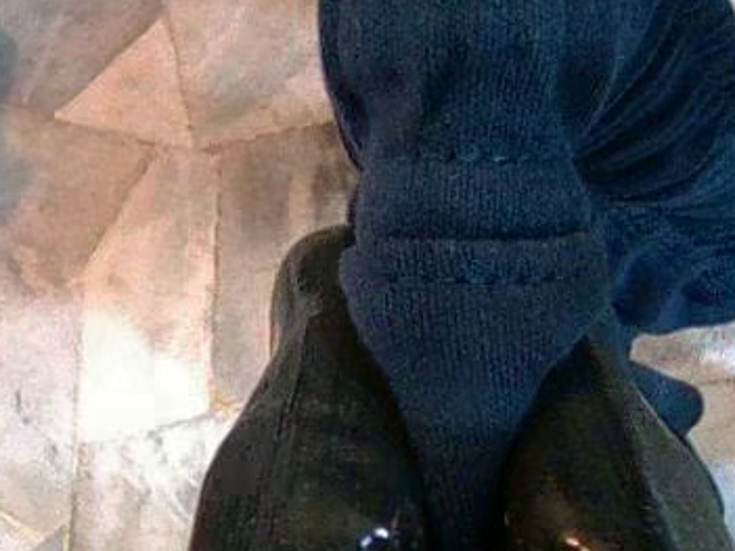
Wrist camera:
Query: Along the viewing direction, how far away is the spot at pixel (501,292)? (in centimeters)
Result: 6.4
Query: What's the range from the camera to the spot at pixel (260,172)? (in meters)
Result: 0.851
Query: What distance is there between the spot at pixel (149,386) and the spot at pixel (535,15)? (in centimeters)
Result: 81.1
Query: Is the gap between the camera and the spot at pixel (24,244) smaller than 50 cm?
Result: No.
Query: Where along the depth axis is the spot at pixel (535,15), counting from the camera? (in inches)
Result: 2.7
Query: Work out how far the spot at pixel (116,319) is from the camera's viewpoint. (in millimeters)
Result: 861
